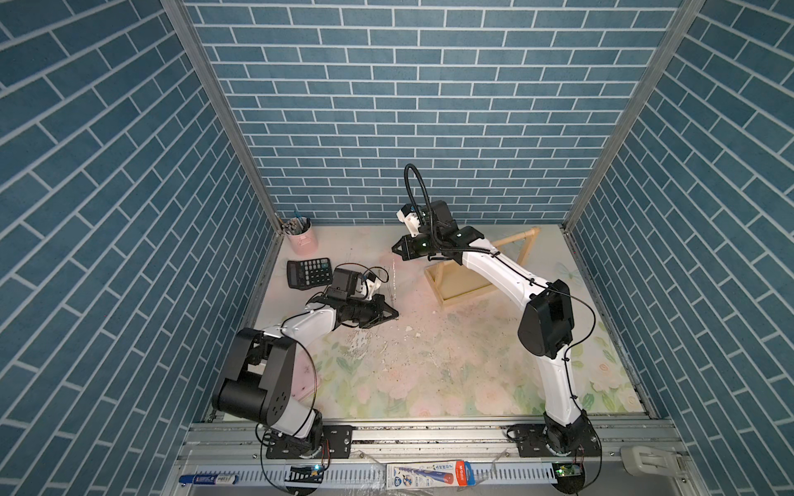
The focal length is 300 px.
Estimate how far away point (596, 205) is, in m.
1.09
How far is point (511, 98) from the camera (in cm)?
88.3
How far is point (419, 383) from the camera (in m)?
0.85
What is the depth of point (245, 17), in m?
0.73
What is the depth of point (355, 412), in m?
0.80
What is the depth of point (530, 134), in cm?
97.1
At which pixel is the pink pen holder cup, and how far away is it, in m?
(305, 243), 1.071 m
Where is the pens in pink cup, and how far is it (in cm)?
(299, 224), 108.8 cm
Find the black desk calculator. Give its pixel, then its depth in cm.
(302, 274), 105.1 cm
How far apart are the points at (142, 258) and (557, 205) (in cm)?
128.2
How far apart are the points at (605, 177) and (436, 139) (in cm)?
60.4
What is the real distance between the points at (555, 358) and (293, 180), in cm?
98.7
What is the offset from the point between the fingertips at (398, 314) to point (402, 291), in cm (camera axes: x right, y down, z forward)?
0.6, -4.7, 16.6
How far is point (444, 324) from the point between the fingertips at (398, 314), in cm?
17.5
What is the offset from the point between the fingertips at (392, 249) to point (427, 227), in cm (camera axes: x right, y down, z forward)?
9.5, -5.2, -14.6
